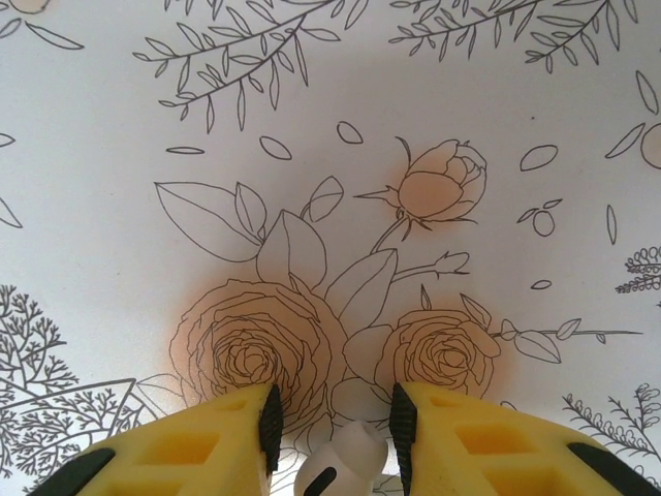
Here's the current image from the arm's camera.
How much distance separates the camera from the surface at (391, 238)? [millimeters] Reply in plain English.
I'd say 87 mm.

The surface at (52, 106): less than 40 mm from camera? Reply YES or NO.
NO

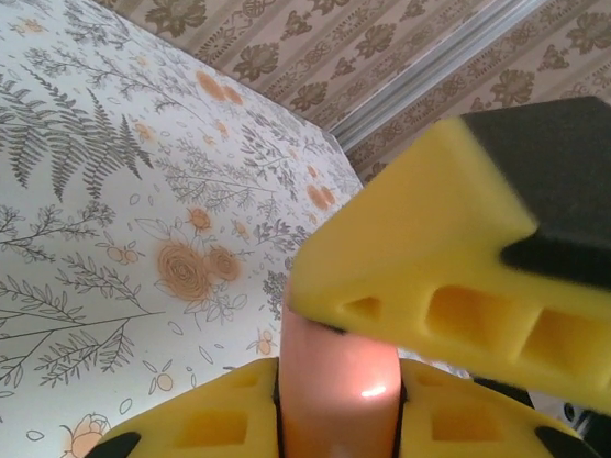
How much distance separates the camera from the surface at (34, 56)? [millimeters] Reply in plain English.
I'd say 286 mm.

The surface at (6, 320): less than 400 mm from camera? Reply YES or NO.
YES

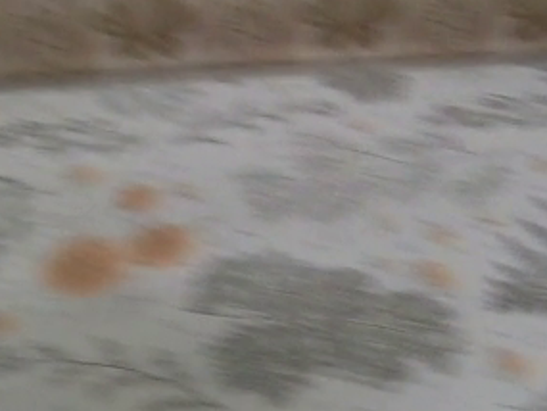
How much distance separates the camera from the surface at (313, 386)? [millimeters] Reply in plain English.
I'd say 338 mm.

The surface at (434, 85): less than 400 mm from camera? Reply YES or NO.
NO

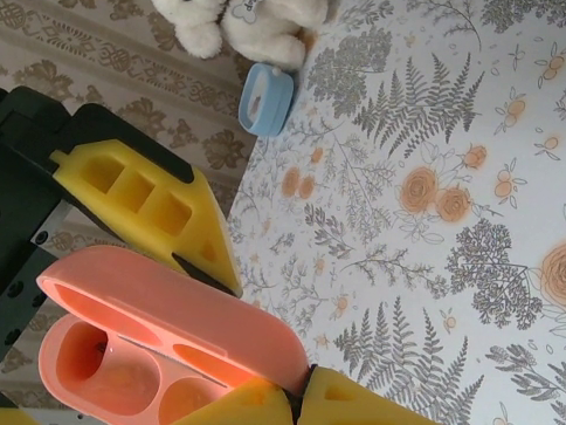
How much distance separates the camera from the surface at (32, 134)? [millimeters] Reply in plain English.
I'd say 140 mm.

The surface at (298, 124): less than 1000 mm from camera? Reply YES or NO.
YES

